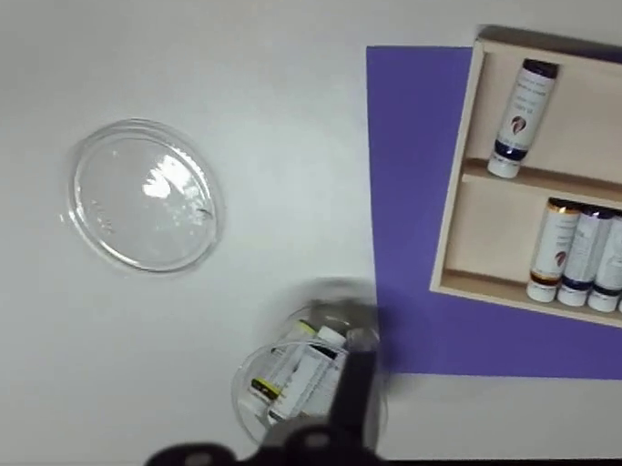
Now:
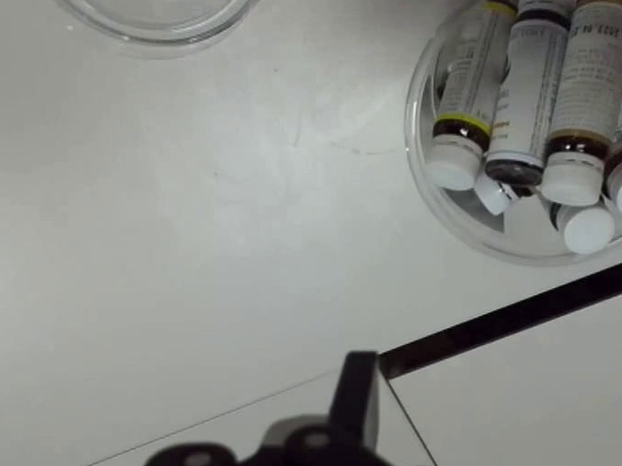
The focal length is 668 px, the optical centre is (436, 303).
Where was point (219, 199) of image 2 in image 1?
[133, 349]
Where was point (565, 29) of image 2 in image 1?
[331, 361]
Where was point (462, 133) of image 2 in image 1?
[263, 390]
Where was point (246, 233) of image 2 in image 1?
[143, 371]
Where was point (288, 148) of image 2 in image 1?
[184, 339]
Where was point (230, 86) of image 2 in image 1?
[163, 299]
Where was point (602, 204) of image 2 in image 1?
hidden
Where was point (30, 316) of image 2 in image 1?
out of view
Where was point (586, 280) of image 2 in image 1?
hidden
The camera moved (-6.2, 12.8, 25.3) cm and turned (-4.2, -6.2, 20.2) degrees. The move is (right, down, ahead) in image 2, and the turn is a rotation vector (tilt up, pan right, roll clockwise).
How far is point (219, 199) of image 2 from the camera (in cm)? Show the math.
In image 1: (133, 349)
Lens distortion: small
With the camera's turn undone = (133, 349) rotated by (4.2, 6.2, -20.2) degrees = (241, 385)
Shift in y = 385 - 199 = 186 px
Pixels from centre = 385 - 303 = 82 px
Depth = (focal length * move down - pixels from centre * move ahead) / shift = (668 * 12.8 - 82 * 25.3) / 186 = (8550.4 - 2074.6) / 186 = 6475.8 / 186 = 34.8 cm
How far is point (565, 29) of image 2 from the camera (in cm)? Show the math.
In image 1: (331, 361)
Lens distortion: small
With the camera's turn undone = (331, 361) rotated by (4.2, 6.2, -20.2) degrees = (421, 332)
Shift in y = 332 - 29 = 303 px
Pixels from centre = 332 - 303 = 29 px
Depth = (focal length * move down - pixels from centre * move ahead) / shift = (668 * 12.8 - 29 * 25.3) / 303 = (8550.4 - 733.7) / 303 = 7816.7 / 303 = 25.8 cm
